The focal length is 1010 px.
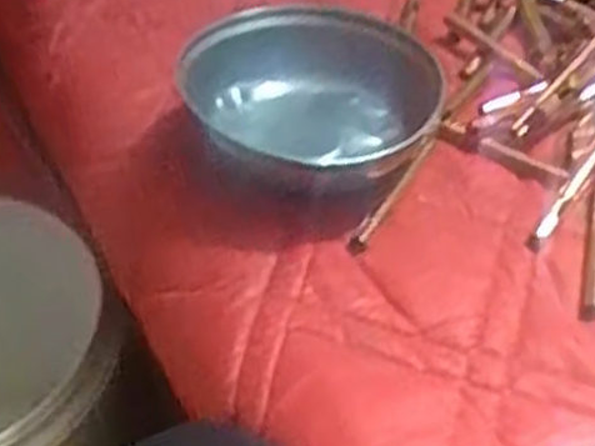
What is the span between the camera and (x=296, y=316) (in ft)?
1.591

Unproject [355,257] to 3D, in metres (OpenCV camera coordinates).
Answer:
(0.030, 0.018, 0.513)

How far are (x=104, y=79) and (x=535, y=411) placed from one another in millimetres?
429

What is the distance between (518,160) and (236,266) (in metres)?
0.170

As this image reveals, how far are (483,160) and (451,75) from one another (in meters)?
0.083

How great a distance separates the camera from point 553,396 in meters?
0.452

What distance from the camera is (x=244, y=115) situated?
58.8 cm

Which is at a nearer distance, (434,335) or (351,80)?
(434,335)

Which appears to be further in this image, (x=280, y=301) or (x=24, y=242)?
(x=24, y=242)

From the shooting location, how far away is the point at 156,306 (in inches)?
21.05

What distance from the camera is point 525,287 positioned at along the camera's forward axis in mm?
499

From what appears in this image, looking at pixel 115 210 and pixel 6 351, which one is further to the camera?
pixel 6 351

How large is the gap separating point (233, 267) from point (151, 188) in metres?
0.121

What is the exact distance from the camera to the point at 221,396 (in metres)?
0.473

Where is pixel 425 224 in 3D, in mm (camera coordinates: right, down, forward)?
(67, 1, 526)

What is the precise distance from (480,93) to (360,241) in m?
0.138

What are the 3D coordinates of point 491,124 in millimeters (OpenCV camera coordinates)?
(109, -55, 563)

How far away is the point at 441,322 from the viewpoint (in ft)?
1.581

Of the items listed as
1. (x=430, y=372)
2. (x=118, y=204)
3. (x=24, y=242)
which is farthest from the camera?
(x=24, y=242)

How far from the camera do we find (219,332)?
490 millimetres

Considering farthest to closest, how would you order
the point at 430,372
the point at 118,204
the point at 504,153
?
1. the point at 118,204
2. the point at 504,153
3. the point at 430,372

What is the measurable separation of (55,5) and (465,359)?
41.8 centimetres

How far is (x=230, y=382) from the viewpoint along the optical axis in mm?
474
